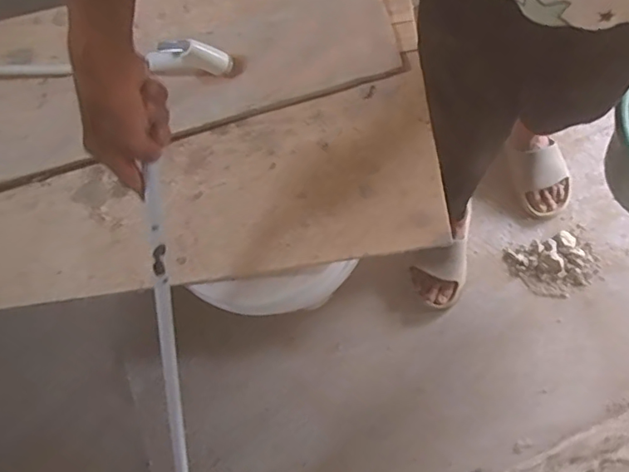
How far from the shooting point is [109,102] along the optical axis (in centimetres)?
45.2

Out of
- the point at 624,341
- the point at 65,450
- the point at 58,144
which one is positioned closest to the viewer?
the point at 58,144

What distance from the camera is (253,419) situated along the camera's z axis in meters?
0.999

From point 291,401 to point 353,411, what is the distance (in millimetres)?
119

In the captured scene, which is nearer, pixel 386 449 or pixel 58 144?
pixel 58 144

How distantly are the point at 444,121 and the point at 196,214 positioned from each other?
332 millimetres

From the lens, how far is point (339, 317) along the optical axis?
1.027 m

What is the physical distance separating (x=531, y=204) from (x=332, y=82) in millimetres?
591

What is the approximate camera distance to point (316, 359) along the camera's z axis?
1.014 meters

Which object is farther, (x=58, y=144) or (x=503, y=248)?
(x=503, y=248)

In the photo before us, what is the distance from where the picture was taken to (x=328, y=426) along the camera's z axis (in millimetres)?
980

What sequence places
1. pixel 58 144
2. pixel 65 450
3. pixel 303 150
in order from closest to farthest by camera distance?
pixel 303 150, pixel 58 144, pixel 65 450

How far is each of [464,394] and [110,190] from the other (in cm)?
70.0

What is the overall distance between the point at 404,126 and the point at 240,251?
252 millimetres

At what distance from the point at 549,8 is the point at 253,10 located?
423 mm

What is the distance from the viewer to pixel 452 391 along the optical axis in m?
0.966

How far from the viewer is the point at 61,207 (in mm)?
743

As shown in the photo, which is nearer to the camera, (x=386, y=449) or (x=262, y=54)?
(x=262, y=54)

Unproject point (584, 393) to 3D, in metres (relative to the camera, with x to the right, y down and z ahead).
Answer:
(0.498, 0.289, 0.929)

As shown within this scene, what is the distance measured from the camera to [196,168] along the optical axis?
696 millimetres

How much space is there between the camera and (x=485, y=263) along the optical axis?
105.2cm

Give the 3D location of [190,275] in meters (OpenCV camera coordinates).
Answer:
(-0.151, 0.048, 0.665)

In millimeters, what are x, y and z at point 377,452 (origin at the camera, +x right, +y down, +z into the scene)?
(117, 390, 949)
